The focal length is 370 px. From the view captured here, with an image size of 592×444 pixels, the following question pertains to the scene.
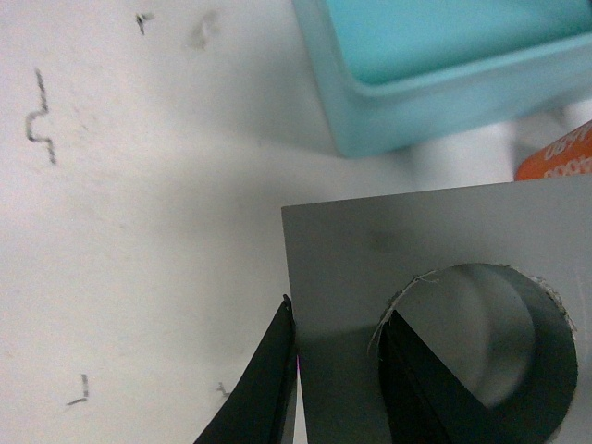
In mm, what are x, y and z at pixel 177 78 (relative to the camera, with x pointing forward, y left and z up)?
(260, 84, 106)

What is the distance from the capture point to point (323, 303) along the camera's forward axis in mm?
90

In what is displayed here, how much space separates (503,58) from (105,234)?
24.1cm

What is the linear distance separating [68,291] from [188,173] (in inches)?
4.31

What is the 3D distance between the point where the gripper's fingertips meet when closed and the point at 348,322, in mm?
12

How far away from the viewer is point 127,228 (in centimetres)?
24.4

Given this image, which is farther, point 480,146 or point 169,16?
point 169,16

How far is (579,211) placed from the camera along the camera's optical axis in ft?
0.311

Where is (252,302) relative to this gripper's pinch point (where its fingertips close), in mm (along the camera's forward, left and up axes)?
(133, 37, -26)

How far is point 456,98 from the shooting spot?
172mm

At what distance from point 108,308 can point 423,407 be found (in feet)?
0.731

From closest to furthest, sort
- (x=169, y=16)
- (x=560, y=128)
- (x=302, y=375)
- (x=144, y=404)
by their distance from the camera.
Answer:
(x=302, y=375) → (x=144, y=404) → (x=560, y=128) → (x=169, y=16)

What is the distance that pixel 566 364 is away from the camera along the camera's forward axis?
9.6cm

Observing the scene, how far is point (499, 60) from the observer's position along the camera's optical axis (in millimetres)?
143

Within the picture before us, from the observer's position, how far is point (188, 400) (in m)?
0.227

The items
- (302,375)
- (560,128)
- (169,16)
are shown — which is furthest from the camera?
(169,16)

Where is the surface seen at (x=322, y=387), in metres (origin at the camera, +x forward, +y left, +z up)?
(0.089, -0.006, -0.039)

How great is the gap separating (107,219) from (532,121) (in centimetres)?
29.4

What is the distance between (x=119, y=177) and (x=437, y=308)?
0.223 m

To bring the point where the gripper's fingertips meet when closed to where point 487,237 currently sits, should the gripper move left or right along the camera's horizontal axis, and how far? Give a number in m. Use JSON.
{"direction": "right", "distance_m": 0.039}

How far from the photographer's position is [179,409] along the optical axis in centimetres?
22.6

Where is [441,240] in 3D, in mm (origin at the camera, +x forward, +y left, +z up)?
(92, -36, -3)

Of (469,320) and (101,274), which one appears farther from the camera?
(101,274)

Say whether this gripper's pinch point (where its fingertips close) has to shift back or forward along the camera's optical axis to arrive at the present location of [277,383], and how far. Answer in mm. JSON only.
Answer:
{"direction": "back", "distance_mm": 32}

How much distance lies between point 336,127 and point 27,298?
0.742ft

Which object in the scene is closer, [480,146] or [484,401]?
[484,401]

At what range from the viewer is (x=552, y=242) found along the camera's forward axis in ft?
0.307
